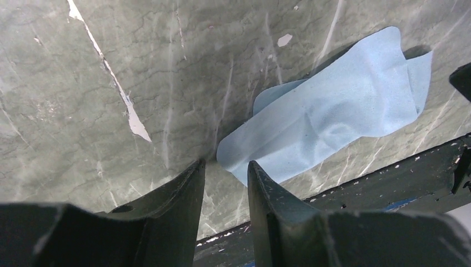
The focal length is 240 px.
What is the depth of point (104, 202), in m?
0.147
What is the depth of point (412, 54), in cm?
14.9
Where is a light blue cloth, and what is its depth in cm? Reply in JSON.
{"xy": [362, 98], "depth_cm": 14.7}
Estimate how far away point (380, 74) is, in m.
0.145
